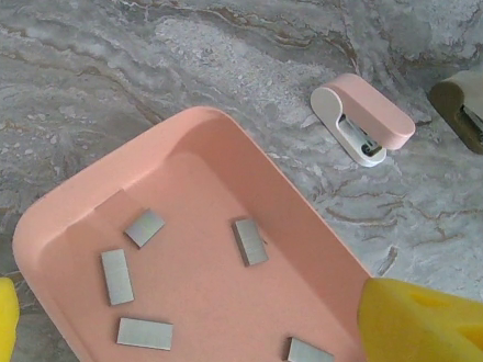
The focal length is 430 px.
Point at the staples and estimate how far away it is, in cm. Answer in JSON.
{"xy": [116, 276], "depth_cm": 21.9}
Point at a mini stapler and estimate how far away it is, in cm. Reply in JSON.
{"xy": [469, 110], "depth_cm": 32.9}
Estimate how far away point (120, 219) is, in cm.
23.8
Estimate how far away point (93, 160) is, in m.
0.252
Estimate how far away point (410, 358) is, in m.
0.073
